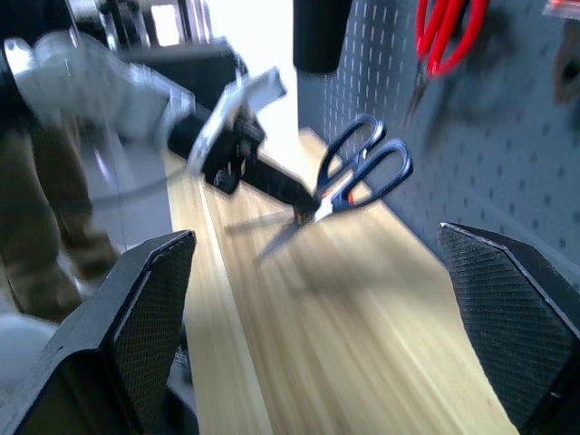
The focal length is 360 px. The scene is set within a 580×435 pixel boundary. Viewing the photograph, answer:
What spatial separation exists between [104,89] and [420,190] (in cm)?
35.0

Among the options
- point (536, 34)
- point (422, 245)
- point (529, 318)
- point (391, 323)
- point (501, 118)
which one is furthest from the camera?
point (422, 245)

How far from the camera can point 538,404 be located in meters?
0.07

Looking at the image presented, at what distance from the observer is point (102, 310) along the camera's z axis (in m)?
0.06

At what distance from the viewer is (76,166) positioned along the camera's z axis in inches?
39.13

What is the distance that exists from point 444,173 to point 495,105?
9.7 centimetres

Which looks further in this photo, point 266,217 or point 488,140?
point 266,217

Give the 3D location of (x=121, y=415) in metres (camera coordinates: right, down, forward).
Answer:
(-0.030, 0.036, 0.063)

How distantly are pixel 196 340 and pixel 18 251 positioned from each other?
0.79 m

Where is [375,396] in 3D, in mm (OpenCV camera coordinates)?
(72, 148, 290)

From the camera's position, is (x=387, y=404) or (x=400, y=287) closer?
(x=387, y=404)

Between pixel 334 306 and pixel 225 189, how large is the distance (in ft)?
0.53

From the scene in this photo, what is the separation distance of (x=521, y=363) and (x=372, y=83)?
0.46 metres

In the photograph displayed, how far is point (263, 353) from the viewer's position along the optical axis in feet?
1.06

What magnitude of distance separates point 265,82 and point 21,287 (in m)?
0.94

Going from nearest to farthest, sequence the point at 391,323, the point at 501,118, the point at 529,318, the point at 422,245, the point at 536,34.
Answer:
the point at 529,318 < the point at 536,34 < the point at 501,118 < the point at 391,323 < the point at 422,245

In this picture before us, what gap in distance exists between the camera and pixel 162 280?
0.08m

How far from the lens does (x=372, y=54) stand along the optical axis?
1.502 feet

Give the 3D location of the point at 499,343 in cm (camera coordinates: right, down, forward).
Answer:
(4.5, 2.7, 7.6)

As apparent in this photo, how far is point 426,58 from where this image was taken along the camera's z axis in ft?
1.04

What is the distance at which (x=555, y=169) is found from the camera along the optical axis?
265 mm

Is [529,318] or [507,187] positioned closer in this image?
[529,318]

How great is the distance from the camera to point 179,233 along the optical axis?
0.09 m
